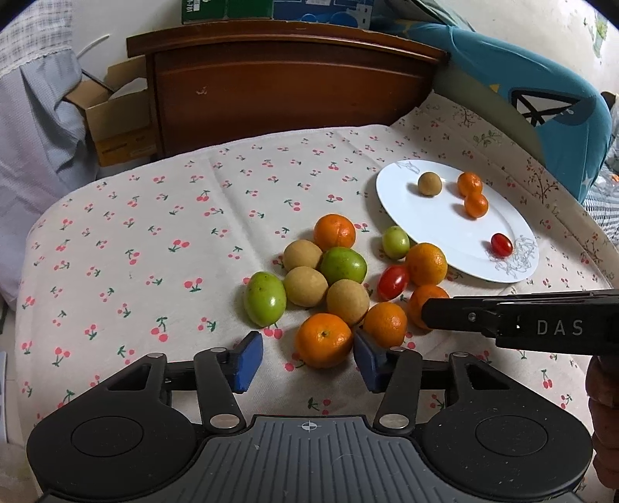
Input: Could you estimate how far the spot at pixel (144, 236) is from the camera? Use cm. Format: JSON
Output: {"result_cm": 22}
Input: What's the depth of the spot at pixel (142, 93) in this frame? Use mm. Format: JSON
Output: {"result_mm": 370}
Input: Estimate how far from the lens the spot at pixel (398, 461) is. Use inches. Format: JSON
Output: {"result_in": 2}
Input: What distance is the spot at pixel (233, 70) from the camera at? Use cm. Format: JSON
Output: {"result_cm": 31}
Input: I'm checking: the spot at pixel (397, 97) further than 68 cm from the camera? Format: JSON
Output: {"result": false}
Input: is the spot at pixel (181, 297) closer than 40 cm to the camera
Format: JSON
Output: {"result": true}
